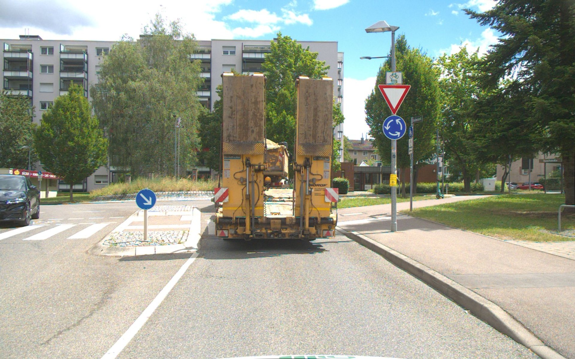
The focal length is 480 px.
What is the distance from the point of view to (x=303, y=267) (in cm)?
849

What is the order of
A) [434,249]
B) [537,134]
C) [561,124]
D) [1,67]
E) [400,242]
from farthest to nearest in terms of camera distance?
[1,67] > [537,134] > [561,124] > [400,242] > [434,249]

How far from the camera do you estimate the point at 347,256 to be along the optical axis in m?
9.42

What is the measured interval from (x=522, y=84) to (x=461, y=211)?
5064 mm

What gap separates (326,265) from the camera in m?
9.39

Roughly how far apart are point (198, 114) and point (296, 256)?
48.8 meters

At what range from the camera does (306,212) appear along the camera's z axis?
9.72 m

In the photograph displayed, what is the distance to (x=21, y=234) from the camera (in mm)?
13256

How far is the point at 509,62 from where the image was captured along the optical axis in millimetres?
18725

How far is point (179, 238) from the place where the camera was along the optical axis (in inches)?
413

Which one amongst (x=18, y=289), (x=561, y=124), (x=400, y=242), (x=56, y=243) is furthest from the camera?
(x=561, y=124)

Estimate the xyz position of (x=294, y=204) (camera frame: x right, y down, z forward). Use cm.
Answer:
(5, 64, 1150)

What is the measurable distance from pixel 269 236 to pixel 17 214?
9554 millimetres

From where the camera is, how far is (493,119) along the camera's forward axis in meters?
17.5

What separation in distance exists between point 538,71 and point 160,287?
44.9ft

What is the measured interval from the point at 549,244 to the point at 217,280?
6.97 meters

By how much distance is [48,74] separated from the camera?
76.5m

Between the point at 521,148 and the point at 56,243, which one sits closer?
the point at 56,243

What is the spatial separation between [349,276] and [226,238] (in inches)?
127

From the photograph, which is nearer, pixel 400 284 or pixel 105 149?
pixel 400 284

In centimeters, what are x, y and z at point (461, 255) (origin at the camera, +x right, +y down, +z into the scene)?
(301, 135, 862)

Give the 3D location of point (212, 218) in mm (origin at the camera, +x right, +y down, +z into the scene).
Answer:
(-2905, 1451, 17713)

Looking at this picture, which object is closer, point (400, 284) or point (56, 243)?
point (400, 284)
